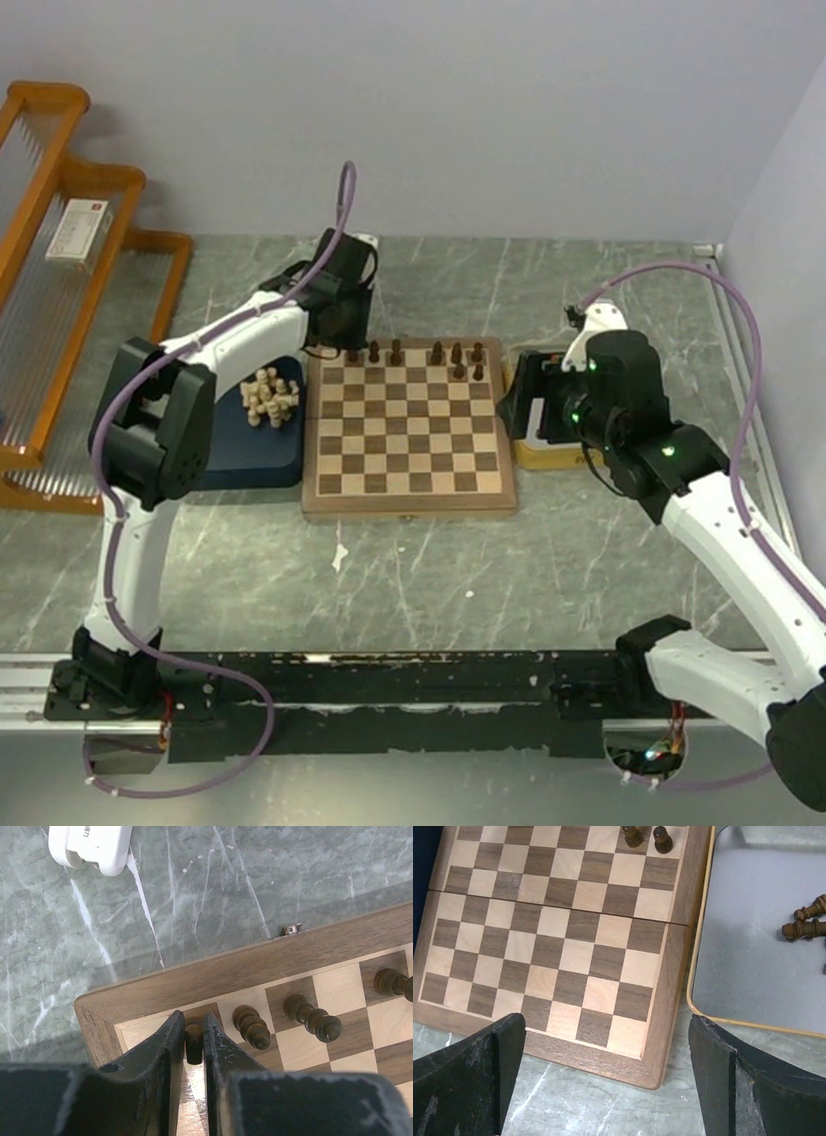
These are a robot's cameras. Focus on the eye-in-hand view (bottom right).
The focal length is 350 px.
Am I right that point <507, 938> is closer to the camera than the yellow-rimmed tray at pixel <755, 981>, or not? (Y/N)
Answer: N.
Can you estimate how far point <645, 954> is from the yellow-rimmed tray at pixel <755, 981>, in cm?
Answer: 9.9
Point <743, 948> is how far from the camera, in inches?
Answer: 12.1
